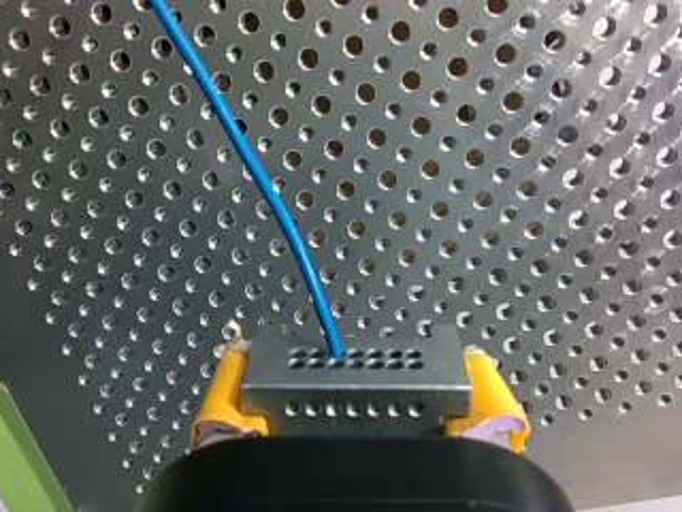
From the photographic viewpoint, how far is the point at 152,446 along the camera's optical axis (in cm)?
37.2

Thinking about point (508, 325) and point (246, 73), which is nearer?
point (246, 73)

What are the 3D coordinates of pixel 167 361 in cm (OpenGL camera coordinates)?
(-9.4, -5.7, -34.7)

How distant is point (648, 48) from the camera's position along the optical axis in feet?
0.871

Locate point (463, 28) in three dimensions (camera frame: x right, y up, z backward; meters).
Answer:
(0.051, 0.094, -0.268)

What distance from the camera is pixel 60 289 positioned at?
0.335 m

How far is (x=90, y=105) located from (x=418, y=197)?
0.155 metres

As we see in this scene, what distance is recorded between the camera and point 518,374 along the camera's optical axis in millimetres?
337

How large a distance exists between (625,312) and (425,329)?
9.8cm

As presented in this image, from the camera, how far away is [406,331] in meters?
0.328

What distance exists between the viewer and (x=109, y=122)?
0.973ft

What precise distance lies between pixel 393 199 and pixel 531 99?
0.243 feet

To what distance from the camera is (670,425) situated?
0.338 metres

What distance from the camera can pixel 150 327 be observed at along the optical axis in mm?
339

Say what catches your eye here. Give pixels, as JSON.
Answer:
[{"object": "blue cable", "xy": [273, 201]}]

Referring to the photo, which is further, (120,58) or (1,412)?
(1,412)

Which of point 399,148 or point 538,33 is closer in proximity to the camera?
point 538,33

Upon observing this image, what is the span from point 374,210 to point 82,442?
224 millimetres
